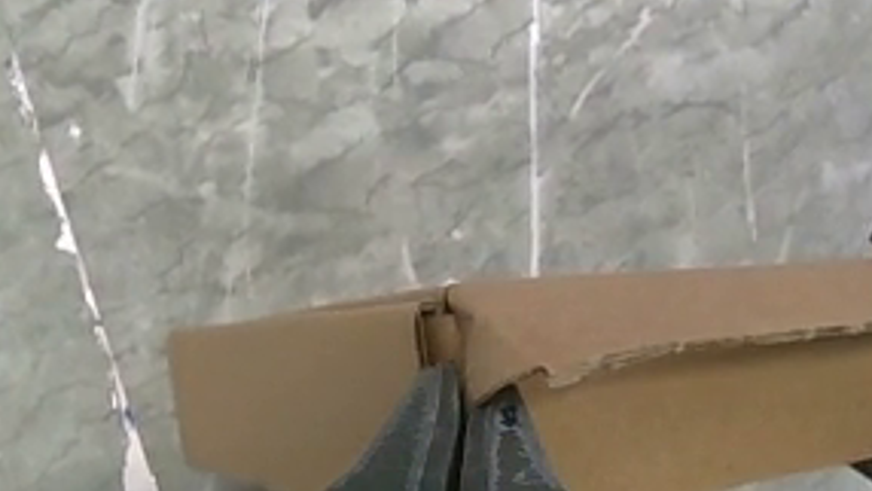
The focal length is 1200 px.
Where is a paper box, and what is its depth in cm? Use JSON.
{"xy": [687, 382], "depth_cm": 16.8}
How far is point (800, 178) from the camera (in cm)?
37.3
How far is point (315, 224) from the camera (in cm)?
28.9
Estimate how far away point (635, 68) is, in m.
0.346
